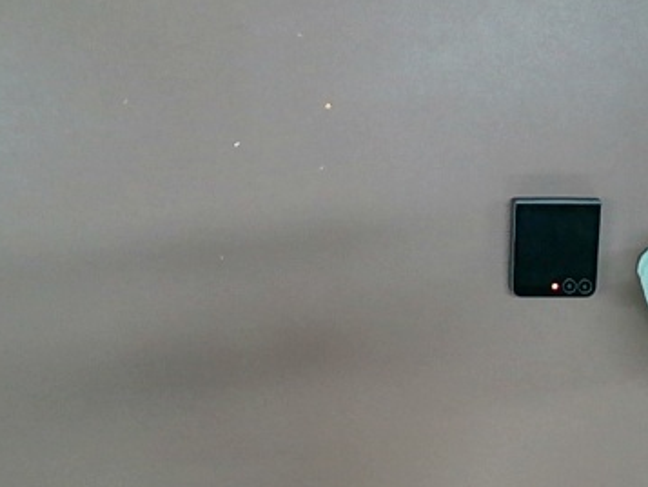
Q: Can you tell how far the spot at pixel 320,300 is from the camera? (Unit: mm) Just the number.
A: 613
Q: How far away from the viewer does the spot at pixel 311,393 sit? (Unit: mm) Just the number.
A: 629
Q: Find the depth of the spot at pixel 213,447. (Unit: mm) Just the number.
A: 650
